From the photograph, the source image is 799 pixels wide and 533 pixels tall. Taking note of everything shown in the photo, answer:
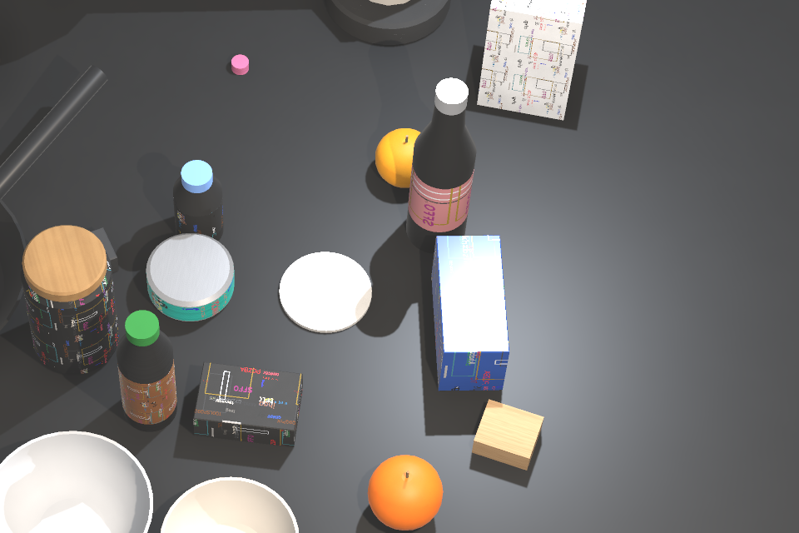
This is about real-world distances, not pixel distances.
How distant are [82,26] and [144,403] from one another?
0.49 meters

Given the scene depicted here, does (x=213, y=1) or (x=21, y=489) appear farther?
(x=213, y=1)

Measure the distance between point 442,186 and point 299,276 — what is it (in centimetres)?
18.0

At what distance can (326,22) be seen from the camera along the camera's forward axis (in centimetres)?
230.1

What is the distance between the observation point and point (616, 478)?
202.9cm

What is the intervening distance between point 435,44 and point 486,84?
0.10m

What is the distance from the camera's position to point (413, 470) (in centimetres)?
195.2

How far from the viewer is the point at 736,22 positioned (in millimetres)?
2330

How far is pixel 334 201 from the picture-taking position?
2180 millimetres

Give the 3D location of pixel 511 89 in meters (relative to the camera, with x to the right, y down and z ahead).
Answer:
(0.115, -0.182, 2.220)

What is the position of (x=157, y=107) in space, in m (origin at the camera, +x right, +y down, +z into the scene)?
(-0.250, -0.165, 2.231)

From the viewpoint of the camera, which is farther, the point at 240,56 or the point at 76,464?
the point at 240,56

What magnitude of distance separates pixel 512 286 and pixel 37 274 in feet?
1.57

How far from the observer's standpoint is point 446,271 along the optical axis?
2.06 m

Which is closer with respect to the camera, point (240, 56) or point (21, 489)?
point (21, 489)

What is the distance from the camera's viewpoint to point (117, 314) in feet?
6.88

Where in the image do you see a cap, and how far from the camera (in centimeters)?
(240, 64), 225.2 centimeters

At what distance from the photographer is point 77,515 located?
1.98 m
